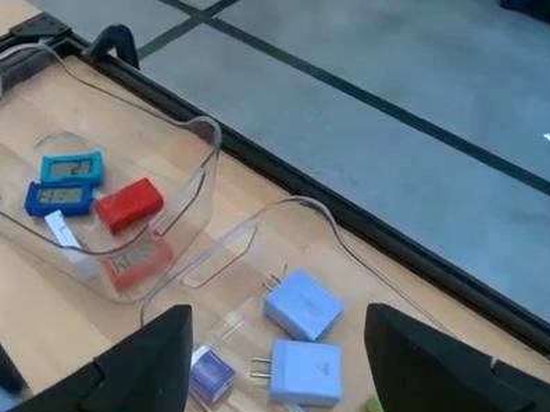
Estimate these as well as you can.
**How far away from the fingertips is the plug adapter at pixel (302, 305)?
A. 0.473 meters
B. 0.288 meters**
B. 0.288 meters

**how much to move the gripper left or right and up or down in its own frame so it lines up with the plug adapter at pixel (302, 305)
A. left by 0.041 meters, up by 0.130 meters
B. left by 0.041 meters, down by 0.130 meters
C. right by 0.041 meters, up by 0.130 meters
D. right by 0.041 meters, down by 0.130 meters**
D. right by 0.041 meters, down by 0.130 meters

